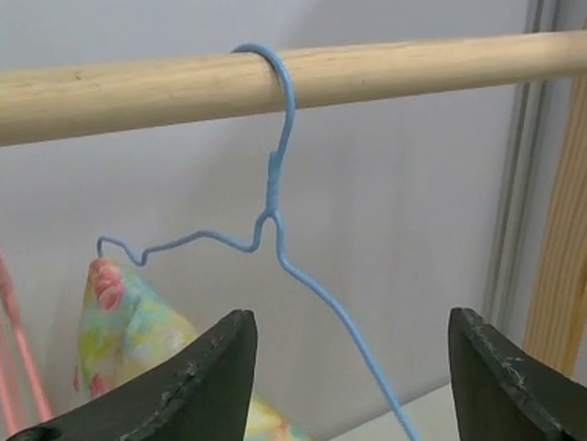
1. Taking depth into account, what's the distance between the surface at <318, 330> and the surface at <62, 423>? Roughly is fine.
26 inches
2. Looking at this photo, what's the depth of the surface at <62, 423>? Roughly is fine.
3 inches
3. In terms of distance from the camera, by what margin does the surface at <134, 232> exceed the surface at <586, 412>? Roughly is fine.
19 inches
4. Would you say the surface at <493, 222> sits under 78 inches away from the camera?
yes
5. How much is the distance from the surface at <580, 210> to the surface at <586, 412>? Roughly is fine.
15 inches
